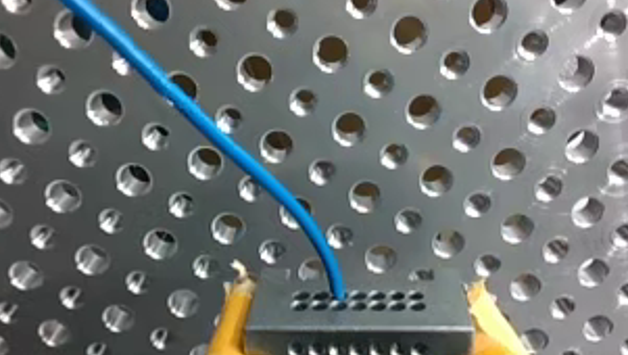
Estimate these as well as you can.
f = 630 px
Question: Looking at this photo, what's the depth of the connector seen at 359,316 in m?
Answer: 0.111 m.

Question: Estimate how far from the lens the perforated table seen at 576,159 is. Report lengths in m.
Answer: 0.171 m.

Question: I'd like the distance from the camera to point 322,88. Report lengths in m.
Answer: 0.165 m.

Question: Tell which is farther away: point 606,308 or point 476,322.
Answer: Point 606,308.

